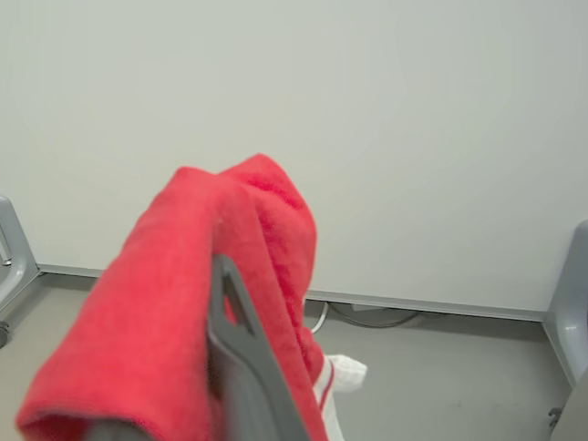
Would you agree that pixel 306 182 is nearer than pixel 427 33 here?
No

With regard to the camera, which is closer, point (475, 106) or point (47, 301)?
point (475, 106)

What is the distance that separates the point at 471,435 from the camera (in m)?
0.639

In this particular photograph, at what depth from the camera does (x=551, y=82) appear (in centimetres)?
57.0

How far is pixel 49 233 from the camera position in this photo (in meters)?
0.806

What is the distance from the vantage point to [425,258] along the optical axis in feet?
2.340

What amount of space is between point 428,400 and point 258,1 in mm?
599

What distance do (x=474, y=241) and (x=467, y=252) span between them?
0.020 m

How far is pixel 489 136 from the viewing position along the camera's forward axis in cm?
61.1

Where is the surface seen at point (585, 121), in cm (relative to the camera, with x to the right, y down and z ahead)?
(33.2, -11.3, 58.7)

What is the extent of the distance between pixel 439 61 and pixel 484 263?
0.301m

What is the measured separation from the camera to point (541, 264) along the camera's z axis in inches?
27.32

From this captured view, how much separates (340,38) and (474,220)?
0.309m

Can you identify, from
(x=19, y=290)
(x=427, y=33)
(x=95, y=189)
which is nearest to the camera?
(x=427, y=33)

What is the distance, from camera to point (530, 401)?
690 mm

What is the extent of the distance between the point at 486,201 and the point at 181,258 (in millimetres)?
641

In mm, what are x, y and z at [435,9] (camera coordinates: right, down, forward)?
(153, -235, 544)

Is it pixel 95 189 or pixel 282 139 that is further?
pixel 95 189

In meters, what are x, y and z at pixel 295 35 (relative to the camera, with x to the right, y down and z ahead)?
(-0.001, -0.229, 0.574)

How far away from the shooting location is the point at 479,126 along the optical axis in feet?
1.984

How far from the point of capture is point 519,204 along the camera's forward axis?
65.1 centimetres

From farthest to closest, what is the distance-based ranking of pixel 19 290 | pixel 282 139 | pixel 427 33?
1. pixel 19 290
2. pixel 282 139
3. pixel 427 33

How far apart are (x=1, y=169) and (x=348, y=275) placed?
65.3 centimetres
